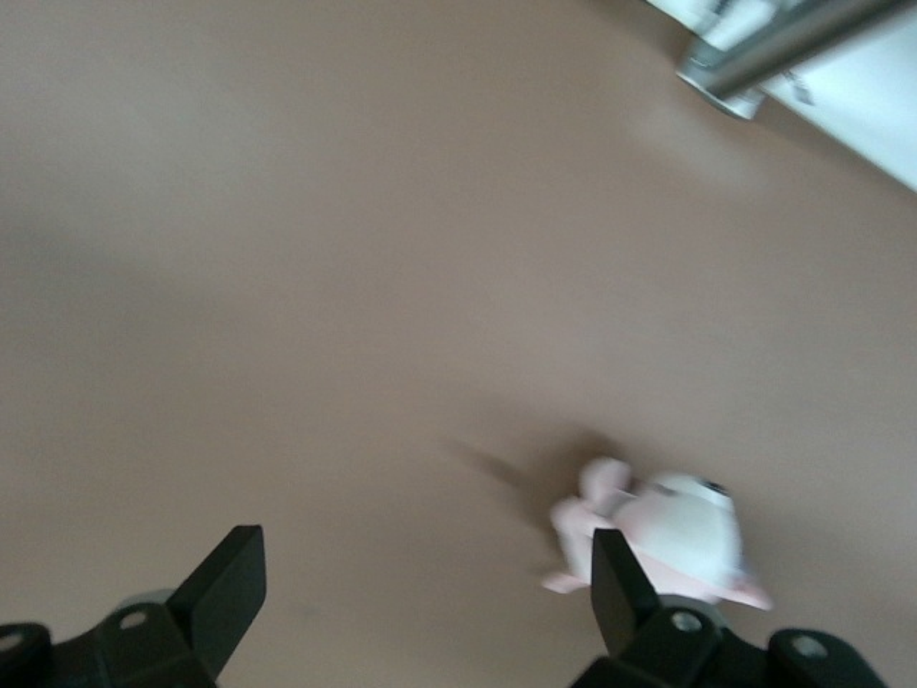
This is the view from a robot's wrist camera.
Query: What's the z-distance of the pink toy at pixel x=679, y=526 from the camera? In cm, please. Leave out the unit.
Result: 42.9
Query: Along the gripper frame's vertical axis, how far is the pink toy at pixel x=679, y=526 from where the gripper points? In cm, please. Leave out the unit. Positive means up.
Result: -9.8
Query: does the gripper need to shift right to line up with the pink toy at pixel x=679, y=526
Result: yes
